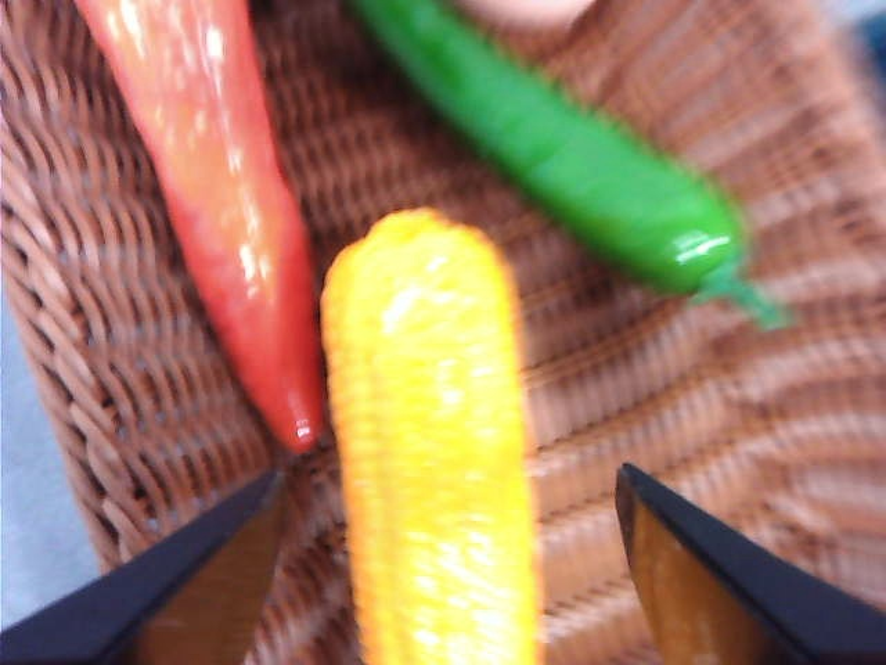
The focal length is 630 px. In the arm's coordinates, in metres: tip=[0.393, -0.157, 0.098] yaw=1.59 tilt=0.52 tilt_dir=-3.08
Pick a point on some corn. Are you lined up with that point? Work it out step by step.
Corn: pixel (420, 340)
Where the gripper would land: (460, 478)
Error right in the picture ~ -0.008 m
Error up in the picture ~ 0.031 m
Picture right, in the arm's axes = (cos(yaw), sin(yaw)) = (cos(1.59), sin(1.59)) = (-0.019, 1.000)
Picture up, in the arm's axes = (-sin(yaw), cos(yaw)) = (-1.000, -0.019)
Move = error right * picture right + error up * picture up = -0.008 * (-0.019, 1.000) + 0.031 * (-1.000, -0.019) = (-0.031, -0.009) m
Target = tip + move = (0.393, -0.157) + (-0.031, -0.009) = (0.362, -0.166) m
Distance to move = sqrt((-0.031)**2 + (-0.009)**2) = 0.032 m
Lined up (within 0.02 m)? 0.032 >= 0.02, so no
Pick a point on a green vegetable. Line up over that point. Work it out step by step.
Green vegetable: pixel (644, 214)
Where the gripper would land: (460, 478)
Error right in the picture ~ 0.048 m
Error up in the picture ~ 0.066 m
Picture right, in the arm's axes = (cos(yaw), sin(yaw)) = (cos(1.59), sin(1.59)) = (-0.019, 1.000)
Picture up, in the arm's axes = (-sin(yaw), cos(yaw)) = (-1.000, -0.019)
Move = error right * picture right + error up * picture up = 0.048 * (-0.019, 1.000) + 0.066 * (-1.000, -0.019) = (-0.067, 0.047) m
Target = tip + move = (0.393, -0.157) + (-0.067, 0.047) = (0.326, -0.110) m
Distance to move = sqrt((-0.067)**2 + 0.047**2) = 0.082 m
Already lined up (within 0.02 m)? 0.082 >= 0.02, so no
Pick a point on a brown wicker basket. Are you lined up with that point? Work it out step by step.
Brown wicker basket: pixel (764, 426)
Where the gripper would land: (460, 478)
Error right in the picture ~ 0.088 m
Error up in the picture ~ 0.012 m
Picture right, in the arm's axes = (cos(yaw), sin(yaw)) = (cos(1.59), sin(1.59)) = (-0.019, 1.000)
Picture up, in the arm's axes = (-sin(yaw), cos(yaw)) = (-1.000, -0.019)
Move = error right * picture right + error up * picture up = 0.088 * (-0.019, 1.000) + 0.012 * (-1.000, -0.019) = (-0.014, 0.088) m
Target = tip + move = (0.393, -0.157) + (-0.014, 0.088) = (0.379, -0.069) m
Distance to move = sqrt((-0.014)**2 + 0.088**2) = 0.089 m
Lined up (within 0.02 m)? 0.089 >= 0.02, so no
